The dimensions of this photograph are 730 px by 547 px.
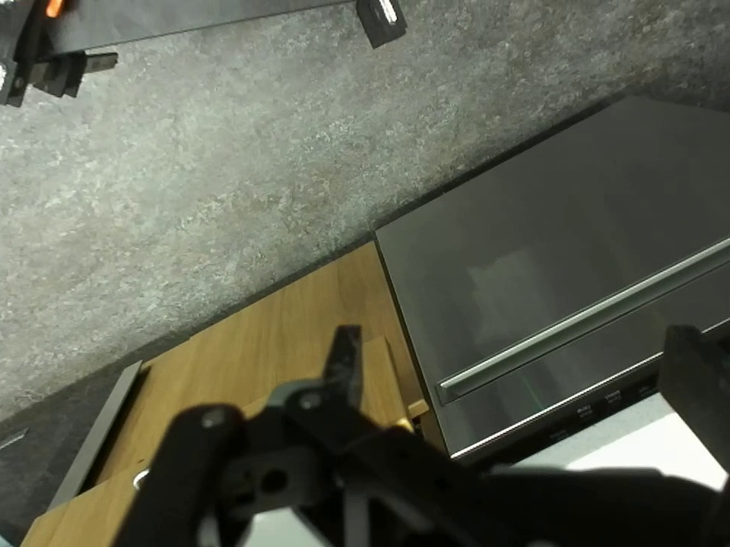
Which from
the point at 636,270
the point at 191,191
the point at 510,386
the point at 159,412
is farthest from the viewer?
the point at 191,191

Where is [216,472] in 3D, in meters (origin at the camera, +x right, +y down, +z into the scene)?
(-0.025, 0.034, 0.096)

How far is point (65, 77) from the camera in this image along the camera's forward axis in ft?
1.605

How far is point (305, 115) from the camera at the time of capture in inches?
47.19

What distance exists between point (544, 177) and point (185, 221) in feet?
2.532

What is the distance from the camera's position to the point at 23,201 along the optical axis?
1.219 m

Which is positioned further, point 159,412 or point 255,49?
point 255,49

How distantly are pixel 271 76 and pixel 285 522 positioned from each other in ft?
2.835

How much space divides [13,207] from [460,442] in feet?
3.663

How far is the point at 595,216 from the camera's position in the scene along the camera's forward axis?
30.61 inches

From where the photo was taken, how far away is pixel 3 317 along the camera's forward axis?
4.309 feet

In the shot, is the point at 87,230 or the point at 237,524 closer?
the point at 237,524

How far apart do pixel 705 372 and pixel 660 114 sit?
3.275 feet

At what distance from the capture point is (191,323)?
1360 mm

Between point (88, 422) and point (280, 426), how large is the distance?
1.123 metres

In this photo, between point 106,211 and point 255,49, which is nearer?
point 255,49

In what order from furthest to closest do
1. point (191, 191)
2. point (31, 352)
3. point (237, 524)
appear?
point (31, 352)
point (191, 191)
point (237, 524)

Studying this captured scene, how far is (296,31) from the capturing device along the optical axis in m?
1.134

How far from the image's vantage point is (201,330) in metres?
1.367

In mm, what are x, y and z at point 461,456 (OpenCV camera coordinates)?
(91, 173, 520)

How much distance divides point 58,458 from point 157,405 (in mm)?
178

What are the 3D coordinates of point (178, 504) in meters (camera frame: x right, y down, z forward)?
(-0.029, 0.036, 0.089)

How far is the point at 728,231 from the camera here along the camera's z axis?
23.73 inches
